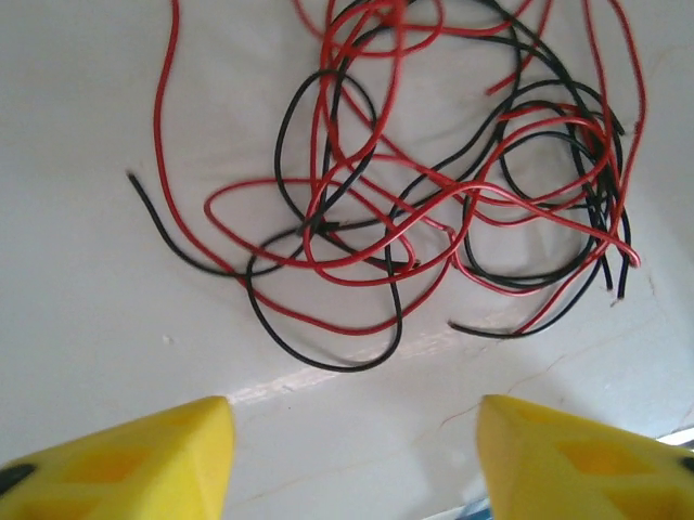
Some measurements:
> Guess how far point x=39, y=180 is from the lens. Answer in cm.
Looks like 21.4 cm.
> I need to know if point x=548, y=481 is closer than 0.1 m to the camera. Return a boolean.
True
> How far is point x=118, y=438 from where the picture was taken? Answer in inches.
Approximately 2.9 in.
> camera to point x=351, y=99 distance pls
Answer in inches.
I'd estimate 9.2 in.
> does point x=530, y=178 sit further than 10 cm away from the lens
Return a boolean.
True
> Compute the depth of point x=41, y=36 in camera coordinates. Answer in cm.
I'd say 20.5 cm.
